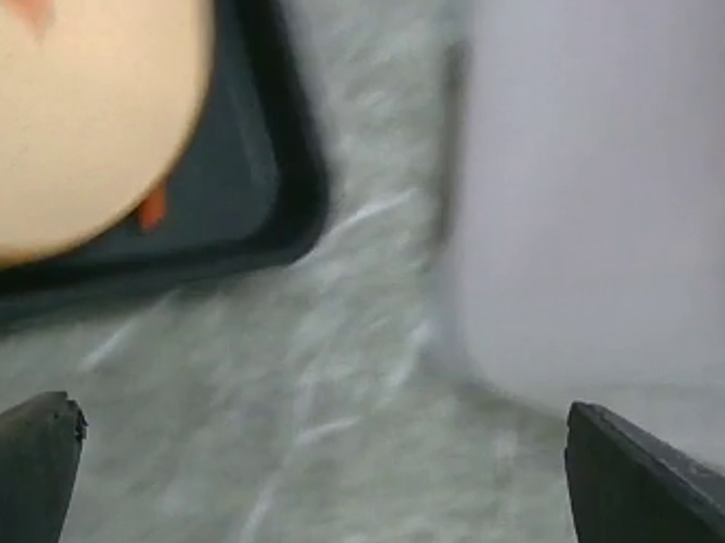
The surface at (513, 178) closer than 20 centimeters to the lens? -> no
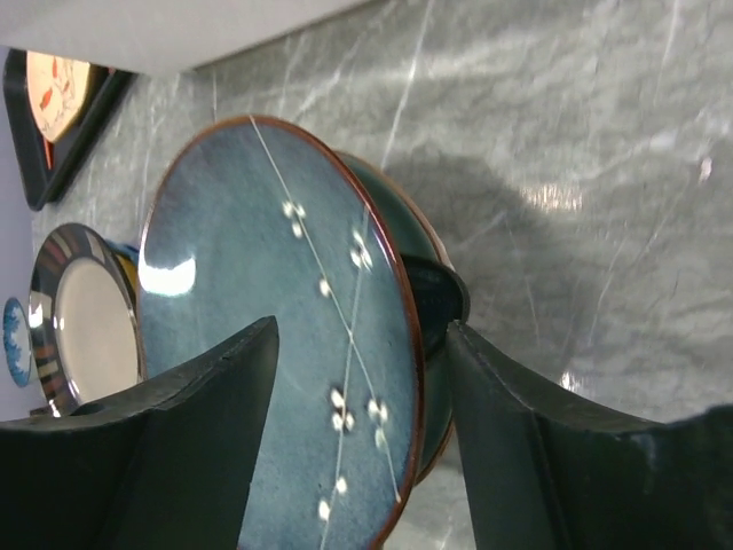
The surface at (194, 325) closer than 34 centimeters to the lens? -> yes
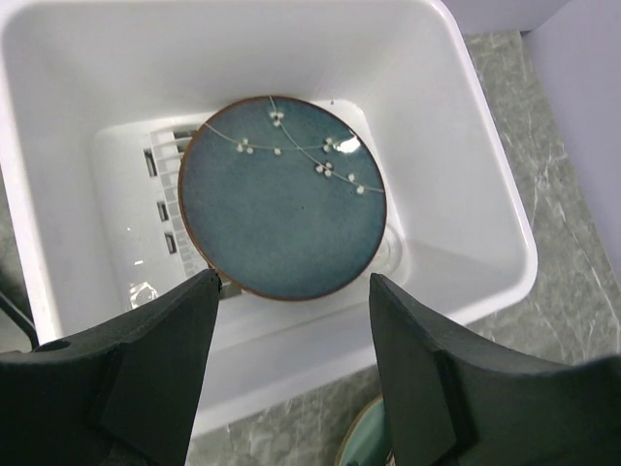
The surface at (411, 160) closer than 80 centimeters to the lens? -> yes
